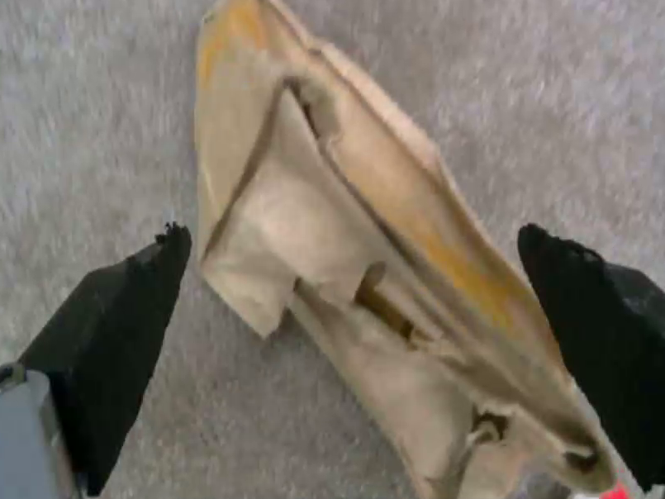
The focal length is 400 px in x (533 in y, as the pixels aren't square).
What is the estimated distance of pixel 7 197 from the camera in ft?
0.489

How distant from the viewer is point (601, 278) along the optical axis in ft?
0.304

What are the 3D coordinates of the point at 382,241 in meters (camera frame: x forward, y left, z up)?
(0.131, -0.016, 0.002)

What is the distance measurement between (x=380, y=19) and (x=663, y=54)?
17.3 centimetres

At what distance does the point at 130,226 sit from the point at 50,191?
3.1 centimetres

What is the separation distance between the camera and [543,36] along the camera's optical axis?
21.7cm

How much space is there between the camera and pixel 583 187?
0.213 meters

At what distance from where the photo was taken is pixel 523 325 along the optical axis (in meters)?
0.131

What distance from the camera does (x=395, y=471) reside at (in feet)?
0.568

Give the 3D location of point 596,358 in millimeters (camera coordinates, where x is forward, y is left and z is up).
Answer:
(94, -61, -19)

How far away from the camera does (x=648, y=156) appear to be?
225mm

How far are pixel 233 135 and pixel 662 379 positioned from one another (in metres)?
0.123

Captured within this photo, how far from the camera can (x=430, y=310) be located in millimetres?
135

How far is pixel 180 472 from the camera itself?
15.4cm

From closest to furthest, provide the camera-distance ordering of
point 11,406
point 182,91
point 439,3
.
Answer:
point 11,406, point 182,91, point 439,3

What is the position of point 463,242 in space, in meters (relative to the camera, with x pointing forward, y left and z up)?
(0.136, -0.044, 0.002)

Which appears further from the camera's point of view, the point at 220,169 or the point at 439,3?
the point at 439,3

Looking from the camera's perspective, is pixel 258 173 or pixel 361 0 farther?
pixel 361 0

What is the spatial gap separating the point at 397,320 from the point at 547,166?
11.9cm

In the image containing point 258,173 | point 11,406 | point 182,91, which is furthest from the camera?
point 182,91

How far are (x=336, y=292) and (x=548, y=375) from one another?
0.070 meters

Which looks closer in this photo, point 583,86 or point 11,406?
point 11,406
